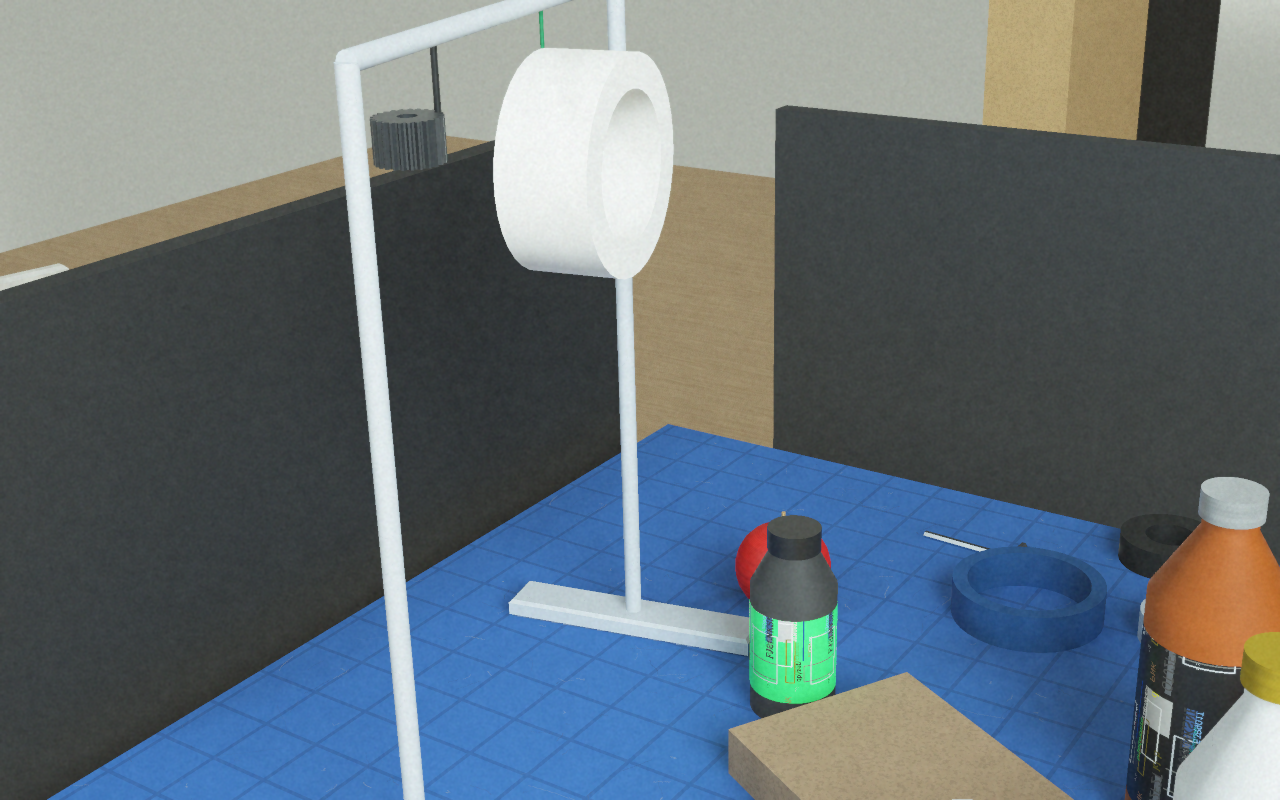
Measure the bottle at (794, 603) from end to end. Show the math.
Real size ≈ 10.8 cm
Endpoints: (794, 515), (794, 707)
Apparent size = 707 − 515 = 192 px
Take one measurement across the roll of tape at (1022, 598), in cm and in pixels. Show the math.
Real size ≈ 9.2 cm
Endpoints: (951, 595), (1105, 603)
Apparent size = √((1105 − 951)² + (603 − 595)²) = 154 px
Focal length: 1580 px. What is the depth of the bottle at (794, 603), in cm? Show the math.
Depth = focal length × real size / apparent size = 1580 × 10.8 / 192 = 88.9 cm
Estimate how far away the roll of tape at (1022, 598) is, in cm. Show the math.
Depth = focal length × real size / apparent size = 1580 × 9.2 / 154 = 94.4 cm
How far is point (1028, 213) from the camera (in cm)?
128.3
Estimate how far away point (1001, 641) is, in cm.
96.2
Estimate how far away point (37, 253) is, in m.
5.325
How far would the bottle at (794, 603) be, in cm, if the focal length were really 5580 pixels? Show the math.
Depth = focal length × real size / apparent size = 5580 × 10.8 / 192 = 313.9 cm
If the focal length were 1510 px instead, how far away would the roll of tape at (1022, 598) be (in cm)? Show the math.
Depth = focal length × real size / apparent size = 1510 × 9.2 / 154 = 90.2 cm
